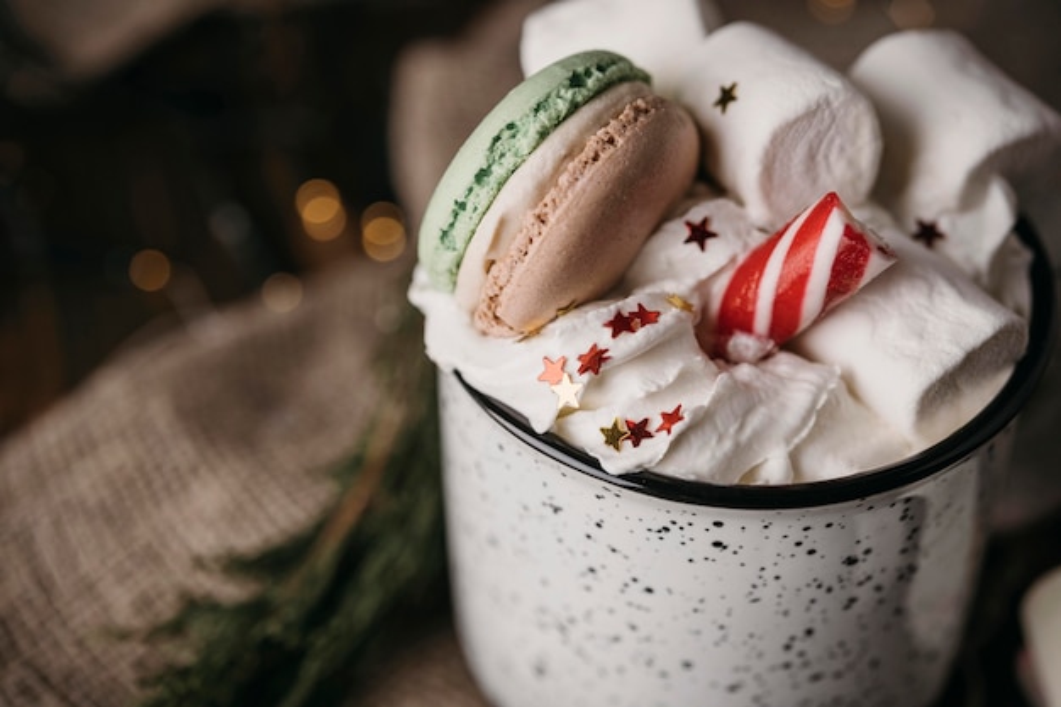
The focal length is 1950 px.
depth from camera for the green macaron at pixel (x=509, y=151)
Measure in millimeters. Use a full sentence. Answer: The green macaron at pixel (x=509, y=151) sits 273mm from the camera.
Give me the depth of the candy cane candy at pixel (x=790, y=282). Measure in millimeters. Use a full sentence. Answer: The distance between the lens and the candy cane candy at pixel (x=790, y=282) is 274mm.
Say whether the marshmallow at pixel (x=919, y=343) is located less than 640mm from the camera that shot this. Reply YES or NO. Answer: YES.
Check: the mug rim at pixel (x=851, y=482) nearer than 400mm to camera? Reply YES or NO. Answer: YES.
